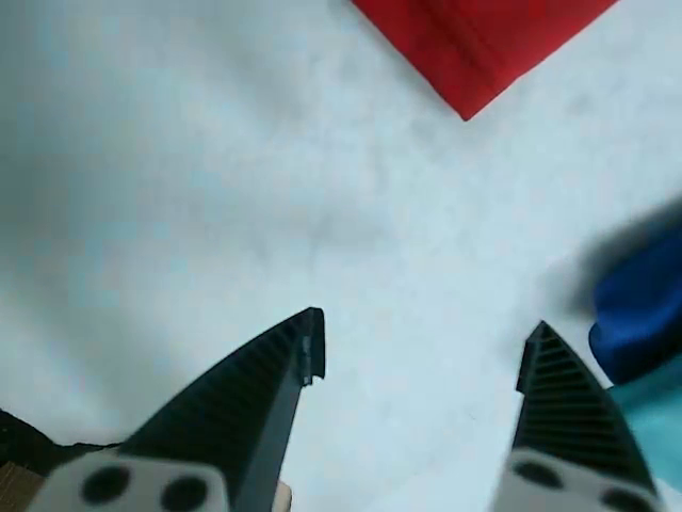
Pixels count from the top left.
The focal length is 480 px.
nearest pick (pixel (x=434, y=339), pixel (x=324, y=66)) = pixel (x=324, y=66)
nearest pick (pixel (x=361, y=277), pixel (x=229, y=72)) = pixel (x=229, y=72)
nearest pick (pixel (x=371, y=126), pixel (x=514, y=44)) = pixel (x=514, y=44)
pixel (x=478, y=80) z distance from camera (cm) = 13.0
